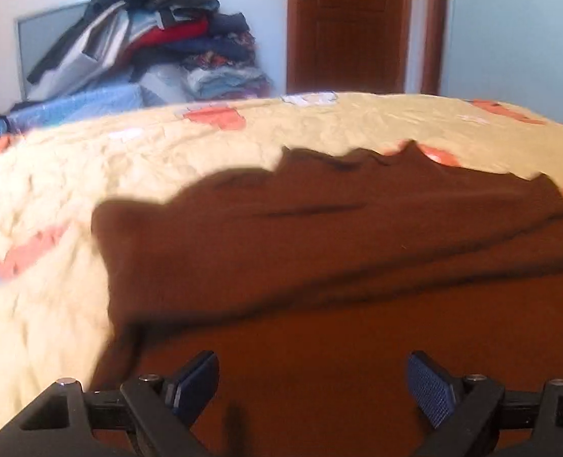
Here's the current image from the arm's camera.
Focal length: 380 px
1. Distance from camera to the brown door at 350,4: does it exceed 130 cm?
yes
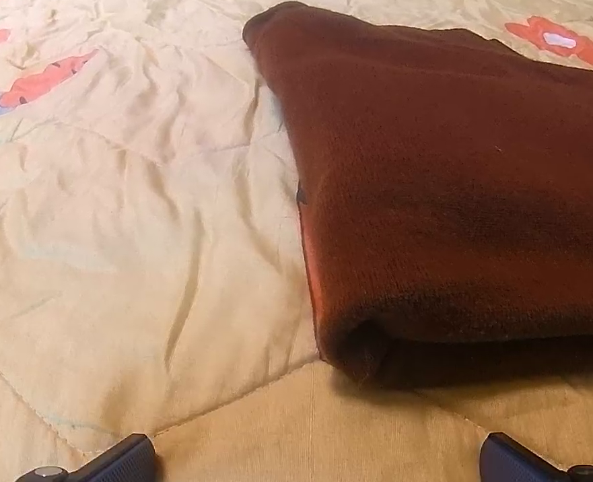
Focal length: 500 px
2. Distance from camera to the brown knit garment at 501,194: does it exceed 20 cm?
no
